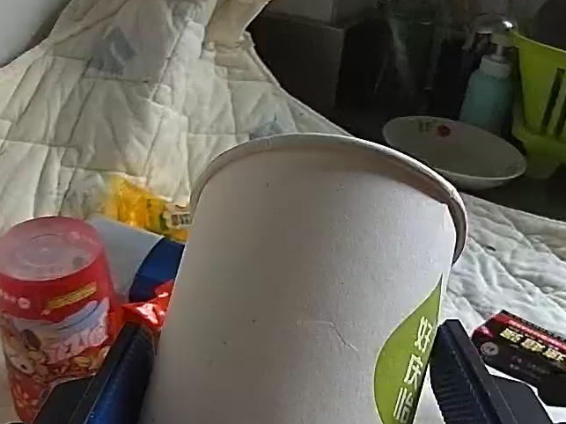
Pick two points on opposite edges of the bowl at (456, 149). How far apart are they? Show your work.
Real size ≈ 17.3 cm
Edge pixels: (392, 119), (511, 179)
Apparent size = sqrt((511 - 392)^2 + (179 - 119)^2) = 133 px
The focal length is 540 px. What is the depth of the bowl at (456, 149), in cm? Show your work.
Depth = focal length * real size / apparent size = 540 * 17.3 / 133 = 70.2 cm
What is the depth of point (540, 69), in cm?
60.3
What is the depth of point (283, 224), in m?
0.101
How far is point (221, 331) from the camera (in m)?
0.093
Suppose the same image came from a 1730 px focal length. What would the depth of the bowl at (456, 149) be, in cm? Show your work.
Depth = focal length * real size / apparent size = 1730 * 17.3 / 133 = 225.0 cm
